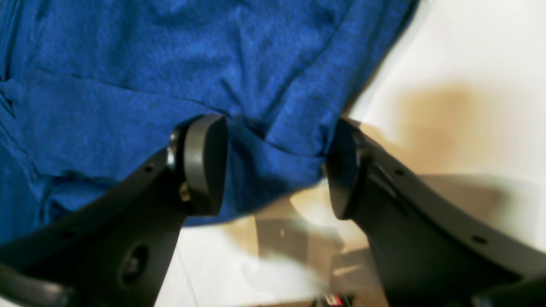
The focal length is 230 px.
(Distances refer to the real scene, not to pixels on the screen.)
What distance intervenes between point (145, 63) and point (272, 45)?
0.079m

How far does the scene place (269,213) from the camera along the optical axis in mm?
131

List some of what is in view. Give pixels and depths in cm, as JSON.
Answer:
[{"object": "t-shirt", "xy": [170, 64], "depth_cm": 12.8}]

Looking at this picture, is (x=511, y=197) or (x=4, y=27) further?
(x=4, y=27)

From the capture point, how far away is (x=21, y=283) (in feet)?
0.136

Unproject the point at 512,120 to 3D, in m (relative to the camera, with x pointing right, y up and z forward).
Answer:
(0.088, 0.012, 0.085)

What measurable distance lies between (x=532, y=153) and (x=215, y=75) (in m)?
0.135

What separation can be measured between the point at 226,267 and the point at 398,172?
0.121 meters

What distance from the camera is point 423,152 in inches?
3.87

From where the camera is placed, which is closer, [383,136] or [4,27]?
[383,136]

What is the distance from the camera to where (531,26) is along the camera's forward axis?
0.078m

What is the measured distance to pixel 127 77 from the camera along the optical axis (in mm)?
141

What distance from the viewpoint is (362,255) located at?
0.114 meters

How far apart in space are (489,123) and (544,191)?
3.2 cm

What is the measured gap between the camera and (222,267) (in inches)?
5.87

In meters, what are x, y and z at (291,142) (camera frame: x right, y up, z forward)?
(0.008, 0.005, 0.101)

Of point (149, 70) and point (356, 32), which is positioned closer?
point (356, 32)

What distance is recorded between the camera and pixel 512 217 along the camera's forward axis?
0.090m
